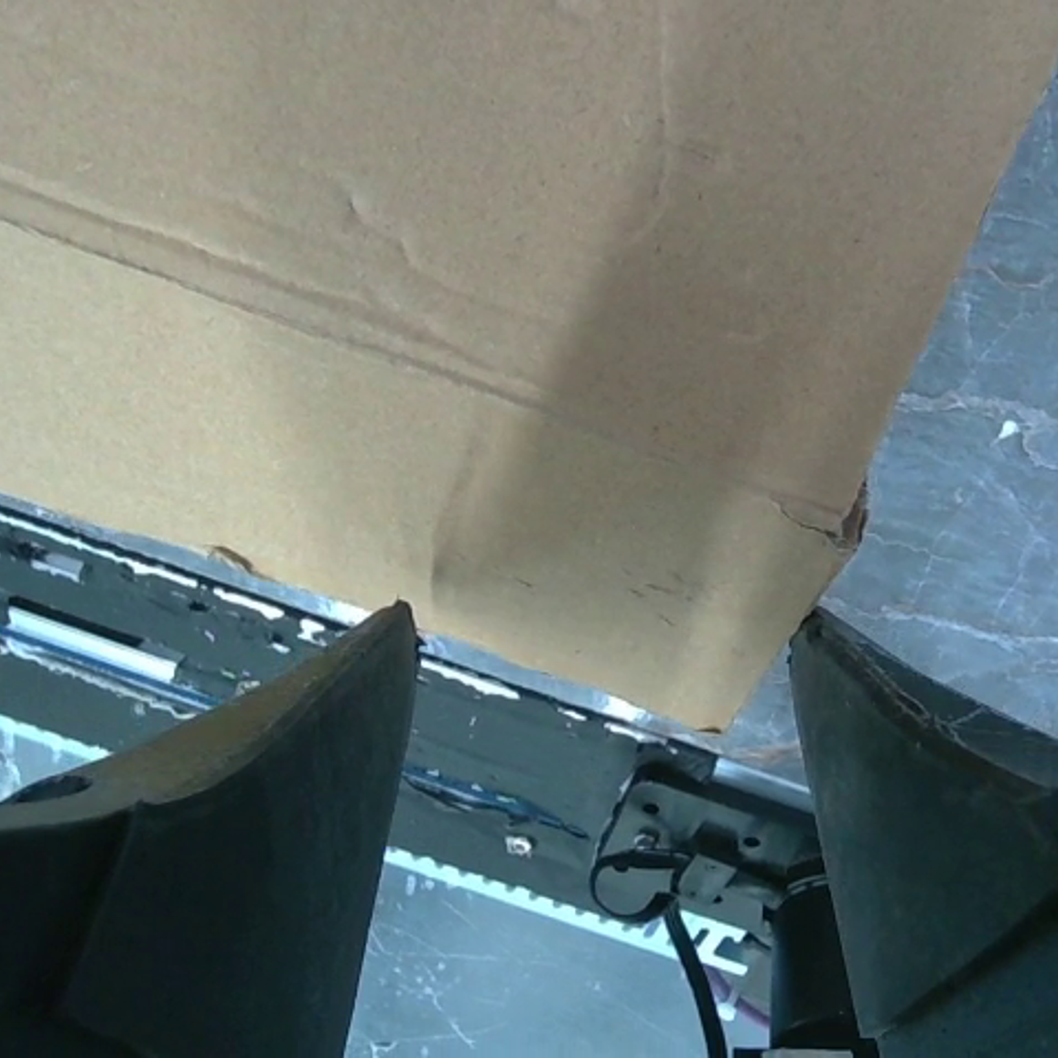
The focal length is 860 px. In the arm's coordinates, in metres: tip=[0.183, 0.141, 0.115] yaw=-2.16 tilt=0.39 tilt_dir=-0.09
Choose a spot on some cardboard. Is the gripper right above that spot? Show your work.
Cardboard: pixel (514, 314)
Spot straight below the gripper: (599, 628)
Offset right in the picture ~ -0.009 m
Offset up in the picture ~ 0.058 m
Picture right, in the arm's axes = (cos(yaw), sin(yaw)) = (cos(-2.16), sin(-2.16)) = (-0.556, -0.831)
Picture up, in the arm's axes = (-sin(yaw), cos(yaw)) = (0.831, -0.556)
Move = offset right * picture right + offset up * picture up = -0.009 * (-0.556, -0.831) + 0.058 * (0.831, -0.556) = (0.053, -0.025) m
Target = tip + move = (0.183, 0.141) + (0.053, -0.025) = (0.236, 0.116) m
Length of the move = sqrt(0.053**2 + (-0.025)**2) = 0.059 m
Lined up (within 0.02 m)? 0.059 >= 0.02, so no
